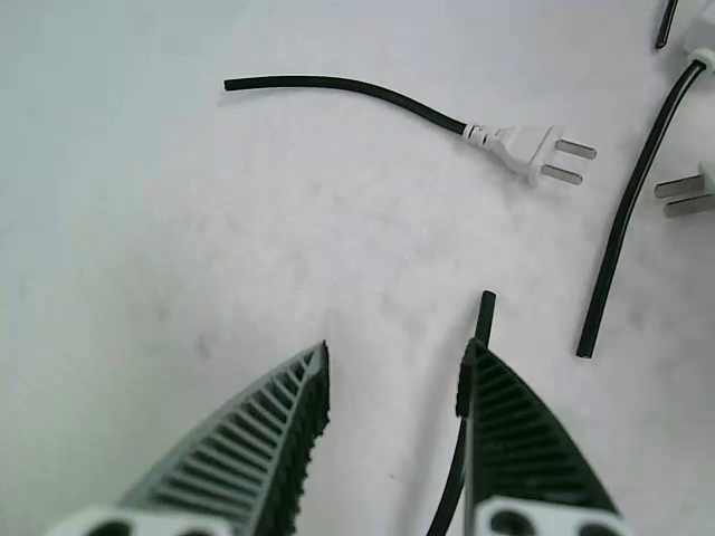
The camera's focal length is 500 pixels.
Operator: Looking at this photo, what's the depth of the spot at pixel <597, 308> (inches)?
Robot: 7
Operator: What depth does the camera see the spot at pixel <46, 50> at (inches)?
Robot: 13
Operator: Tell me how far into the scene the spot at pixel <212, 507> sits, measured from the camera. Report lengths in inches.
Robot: 3
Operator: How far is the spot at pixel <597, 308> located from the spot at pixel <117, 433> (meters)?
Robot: 0.19
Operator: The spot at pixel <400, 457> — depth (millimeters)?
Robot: 181
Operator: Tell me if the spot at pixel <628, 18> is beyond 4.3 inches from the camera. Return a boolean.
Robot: true
